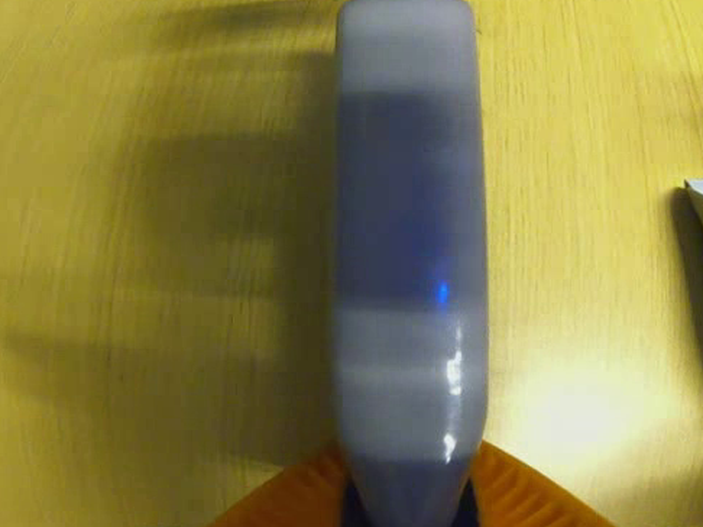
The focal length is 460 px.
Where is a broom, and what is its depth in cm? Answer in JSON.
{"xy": [410, 251], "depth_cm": 8.7}
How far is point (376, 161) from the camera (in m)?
0.090
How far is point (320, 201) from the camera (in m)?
0.158
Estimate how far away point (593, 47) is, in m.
0.180
